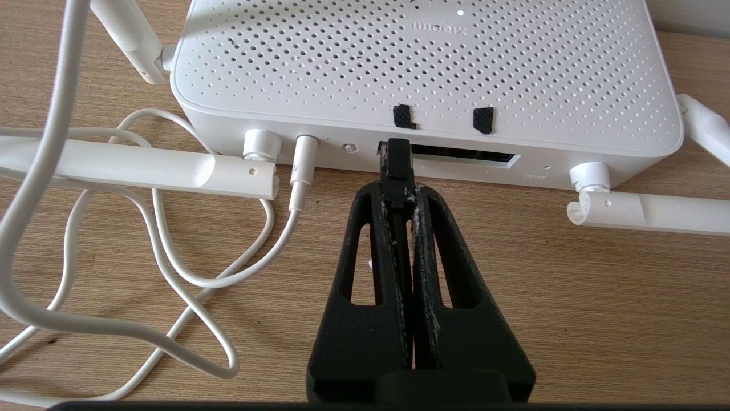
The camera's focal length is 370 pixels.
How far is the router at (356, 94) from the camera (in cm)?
14.5
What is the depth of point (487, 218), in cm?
16.1
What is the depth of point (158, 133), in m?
0.162
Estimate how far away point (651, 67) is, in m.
0.153
